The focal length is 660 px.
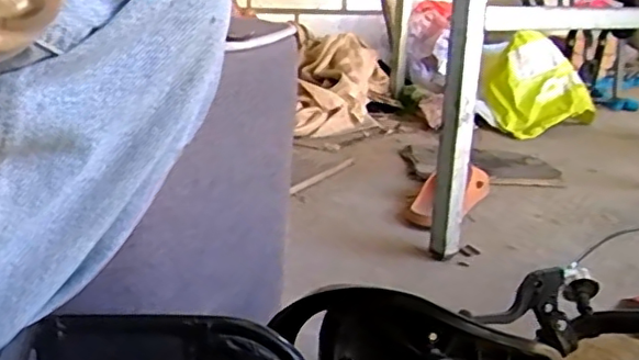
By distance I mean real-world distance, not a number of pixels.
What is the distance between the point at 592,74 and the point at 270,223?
136.1 centimetres

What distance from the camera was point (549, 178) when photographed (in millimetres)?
1129

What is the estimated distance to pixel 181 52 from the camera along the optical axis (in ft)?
0.999

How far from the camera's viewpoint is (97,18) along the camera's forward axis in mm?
268

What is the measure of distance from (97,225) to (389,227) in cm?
69.1

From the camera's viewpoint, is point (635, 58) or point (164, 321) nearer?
point (164, 321)

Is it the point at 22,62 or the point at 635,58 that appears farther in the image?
the point at 635,58

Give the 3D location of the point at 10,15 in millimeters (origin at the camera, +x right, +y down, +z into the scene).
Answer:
(-54, -29, 115)

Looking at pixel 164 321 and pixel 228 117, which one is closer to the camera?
pixel 164 321

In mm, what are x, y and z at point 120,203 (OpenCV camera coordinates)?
(-95, 11, 315)

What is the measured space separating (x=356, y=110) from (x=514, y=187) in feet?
1.343

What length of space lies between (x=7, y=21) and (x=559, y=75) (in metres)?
1.462

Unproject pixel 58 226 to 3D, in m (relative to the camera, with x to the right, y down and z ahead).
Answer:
(-0.122, 0.022, 0.310)

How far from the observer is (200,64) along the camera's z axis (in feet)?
1.044

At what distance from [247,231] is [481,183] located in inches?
22.60

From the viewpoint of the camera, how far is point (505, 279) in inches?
32.32

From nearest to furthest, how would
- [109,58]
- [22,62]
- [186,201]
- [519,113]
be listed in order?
1. [22,62]
2. [109,58]
3. [186,201]
4. [519,113]

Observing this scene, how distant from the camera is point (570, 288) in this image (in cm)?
60.2

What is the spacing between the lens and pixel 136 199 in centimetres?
34.1

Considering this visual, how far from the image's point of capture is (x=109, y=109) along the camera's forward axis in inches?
11.40

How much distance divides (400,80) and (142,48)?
1415 mm

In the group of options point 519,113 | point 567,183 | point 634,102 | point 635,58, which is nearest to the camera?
point 567,183

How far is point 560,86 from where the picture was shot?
1.437 m
